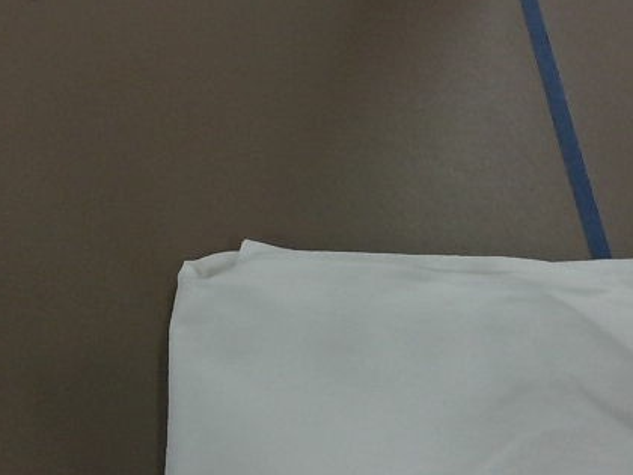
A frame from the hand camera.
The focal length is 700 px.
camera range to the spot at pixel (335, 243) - 33.9 centimeters
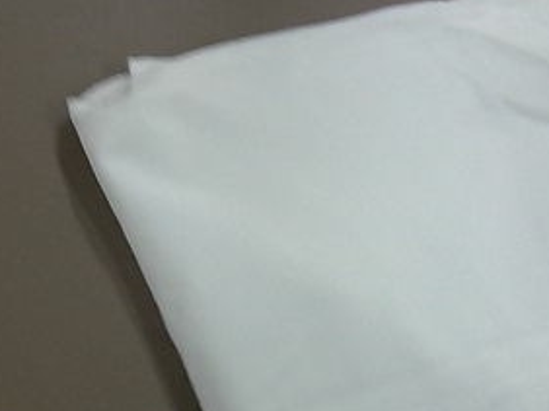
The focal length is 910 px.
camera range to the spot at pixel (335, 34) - 39.5 centimeters
